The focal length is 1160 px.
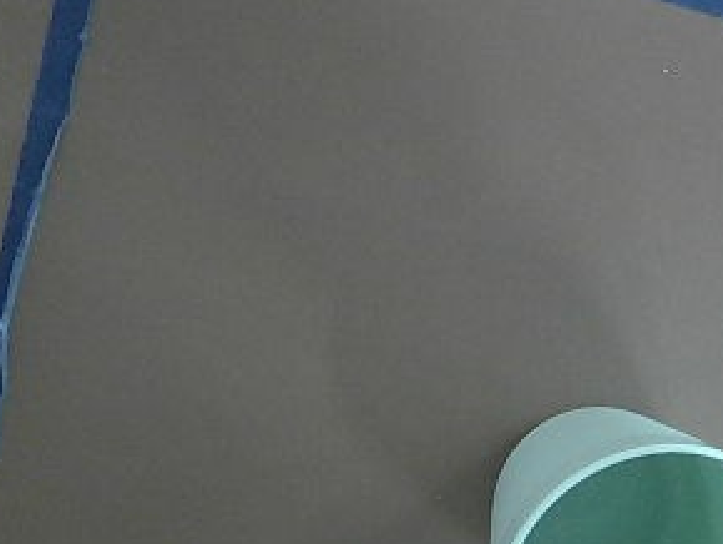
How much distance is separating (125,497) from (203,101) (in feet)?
0.357

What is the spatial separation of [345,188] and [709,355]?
0.112 meters

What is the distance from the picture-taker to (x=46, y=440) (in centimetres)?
32.2

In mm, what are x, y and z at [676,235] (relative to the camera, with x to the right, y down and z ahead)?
(87, -10, 314)

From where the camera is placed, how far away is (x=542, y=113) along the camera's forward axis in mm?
311

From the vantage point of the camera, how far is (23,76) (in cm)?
31.1

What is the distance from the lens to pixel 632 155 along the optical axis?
312 mm

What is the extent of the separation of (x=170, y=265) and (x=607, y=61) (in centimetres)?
12.9

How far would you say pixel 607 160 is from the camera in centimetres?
31.2

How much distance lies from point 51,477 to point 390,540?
9.2 centimetres

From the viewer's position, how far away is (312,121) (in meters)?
0.312

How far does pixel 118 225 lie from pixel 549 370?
0.122 m

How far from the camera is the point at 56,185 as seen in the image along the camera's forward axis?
0.315 m

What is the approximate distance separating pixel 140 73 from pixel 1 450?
10.7 cm

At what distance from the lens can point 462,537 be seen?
12.80 inches

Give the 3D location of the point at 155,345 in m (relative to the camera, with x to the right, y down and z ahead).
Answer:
(-0.054, 0.020, 0.319)

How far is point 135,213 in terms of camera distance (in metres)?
0.315

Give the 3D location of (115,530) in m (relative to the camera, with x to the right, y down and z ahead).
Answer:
(-0.066, 0.070, 0.325)
